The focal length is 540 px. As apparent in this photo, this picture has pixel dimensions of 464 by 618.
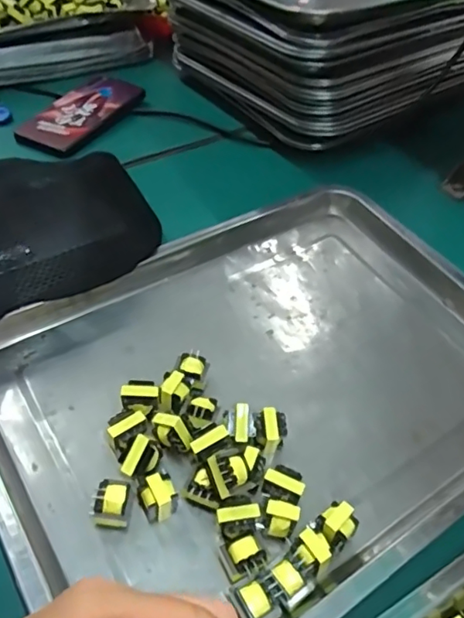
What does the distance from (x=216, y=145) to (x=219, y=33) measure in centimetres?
12.6

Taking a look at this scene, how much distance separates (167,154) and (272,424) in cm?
37.4

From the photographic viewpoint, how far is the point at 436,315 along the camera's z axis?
450mm

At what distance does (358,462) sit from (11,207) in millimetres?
313

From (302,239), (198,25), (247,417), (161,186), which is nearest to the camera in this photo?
(247,417)

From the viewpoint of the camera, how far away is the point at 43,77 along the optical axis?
0.712 meters

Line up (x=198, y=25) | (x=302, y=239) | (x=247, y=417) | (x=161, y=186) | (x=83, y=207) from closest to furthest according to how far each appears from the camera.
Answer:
(x=247, y=417) → (x=83, y=207) → (x=302, y=239) → (x=161, y=186) → (x=198, y=25)

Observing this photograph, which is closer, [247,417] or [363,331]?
[247,417]

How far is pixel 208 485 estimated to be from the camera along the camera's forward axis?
315 millimetres

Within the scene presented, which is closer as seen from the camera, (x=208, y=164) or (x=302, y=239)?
(x=302, y=239)

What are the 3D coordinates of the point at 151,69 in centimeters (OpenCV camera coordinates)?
(-11.3, -33.4, 76.0)

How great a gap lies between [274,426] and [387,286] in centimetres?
19.0

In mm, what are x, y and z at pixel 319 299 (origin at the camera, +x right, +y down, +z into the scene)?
(75, -8, 458)

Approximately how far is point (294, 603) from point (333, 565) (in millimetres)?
32

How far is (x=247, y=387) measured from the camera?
1.270ft

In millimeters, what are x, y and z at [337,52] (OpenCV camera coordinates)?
(100, -242, 513)

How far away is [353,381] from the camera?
0.398m

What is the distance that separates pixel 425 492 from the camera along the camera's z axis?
1.122ft

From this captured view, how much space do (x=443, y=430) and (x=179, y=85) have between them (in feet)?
1.860

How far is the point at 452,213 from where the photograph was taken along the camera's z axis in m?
0.587

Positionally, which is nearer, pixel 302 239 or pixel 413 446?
pixel 413 446

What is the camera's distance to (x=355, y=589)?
0.280 m

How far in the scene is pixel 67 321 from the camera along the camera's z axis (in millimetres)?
413
